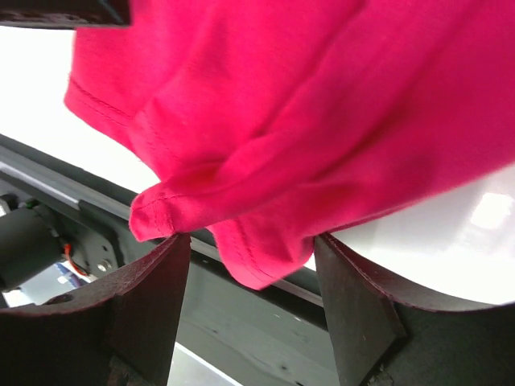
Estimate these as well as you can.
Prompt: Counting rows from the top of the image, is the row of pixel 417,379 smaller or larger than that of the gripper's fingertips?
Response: larger

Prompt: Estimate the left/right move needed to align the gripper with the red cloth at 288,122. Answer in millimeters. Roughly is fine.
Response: right: 14

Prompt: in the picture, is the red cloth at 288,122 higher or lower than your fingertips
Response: higher

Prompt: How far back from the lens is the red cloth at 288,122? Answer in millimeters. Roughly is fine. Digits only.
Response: 119

